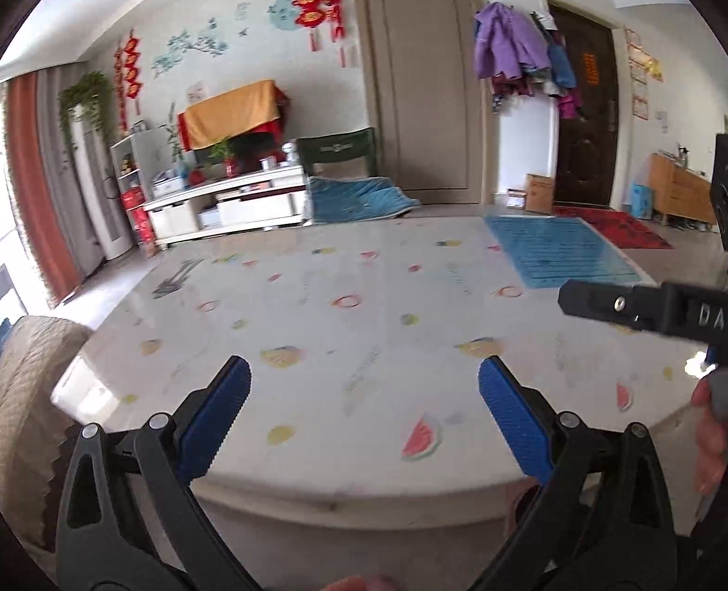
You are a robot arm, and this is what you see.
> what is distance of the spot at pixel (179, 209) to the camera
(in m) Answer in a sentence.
The camera is separated from the spot at pixel (179, 209) by 1.94 m.
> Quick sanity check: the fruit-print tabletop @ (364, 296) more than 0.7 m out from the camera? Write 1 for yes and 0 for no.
0
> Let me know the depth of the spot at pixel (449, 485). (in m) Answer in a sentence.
From the lens, the spot at pixel (449, 485) is about 0.23 m away.
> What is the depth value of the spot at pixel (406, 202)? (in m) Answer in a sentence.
Looking through the camera, the spot at pixel (406, 202) is about 1.16 m away.
